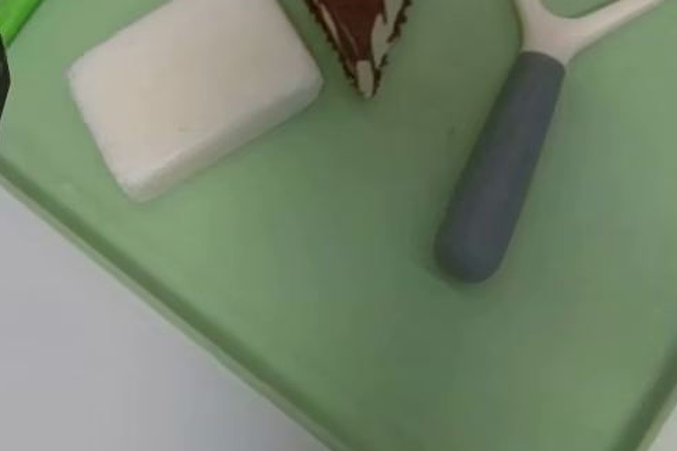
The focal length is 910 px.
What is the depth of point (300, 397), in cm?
31.9
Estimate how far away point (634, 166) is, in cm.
31.9
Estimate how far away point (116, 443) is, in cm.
32.9
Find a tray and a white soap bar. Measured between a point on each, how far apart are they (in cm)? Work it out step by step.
Tray: pixel (489, 391), depth ≈ 30.7 cm
White soap bar: pixel (203, 73), depth ≈ 33.4 cm
Difference across the image ≈ 14.7 cm
Depth difference = 33.4 − 30.7 = 2.7 cm
Distance = √(difference across the image² + depth difference²) = √(14.7² + 2.7²) = 14.9 cm
